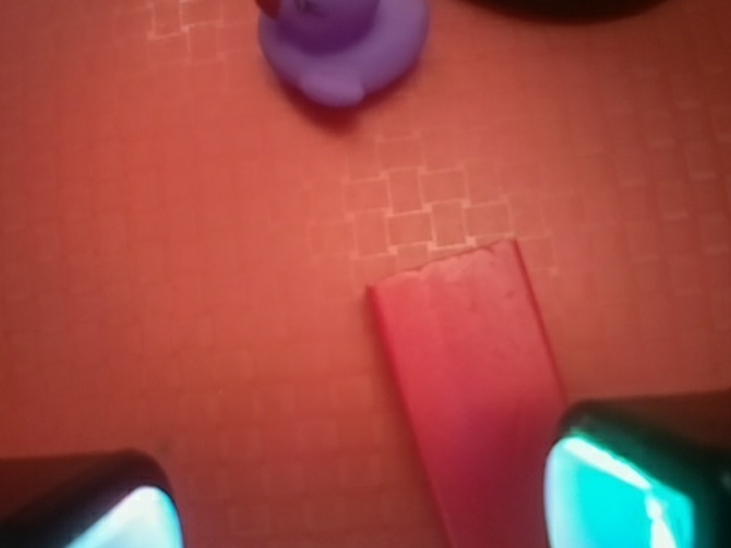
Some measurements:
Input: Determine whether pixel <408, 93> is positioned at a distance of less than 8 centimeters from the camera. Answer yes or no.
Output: No.
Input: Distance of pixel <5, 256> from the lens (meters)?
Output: About 0.109 meters.
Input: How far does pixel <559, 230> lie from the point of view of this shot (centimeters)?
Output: About 11.0 centimeters.
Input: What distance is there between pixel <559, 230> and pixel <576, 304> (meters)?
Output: About 0.017 meters.
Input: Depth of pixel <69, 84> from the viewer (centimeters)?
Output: About 11.5 centimeters.
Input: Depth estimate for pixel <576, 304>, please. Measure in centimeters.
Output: About 10.8 centimeters.
